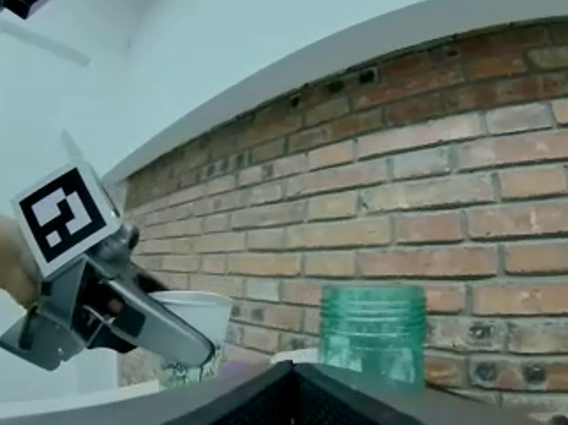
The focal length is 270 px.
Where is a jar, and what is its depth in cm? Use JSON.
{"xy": [374, 328], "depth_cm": 12.7}
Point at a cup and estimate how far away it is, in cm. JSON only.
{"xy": [210, 311], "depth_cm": 19.8}
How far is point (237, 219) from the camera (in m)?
0.682
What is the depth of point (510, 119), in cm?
35.3
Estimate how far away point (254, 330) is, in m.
0.591
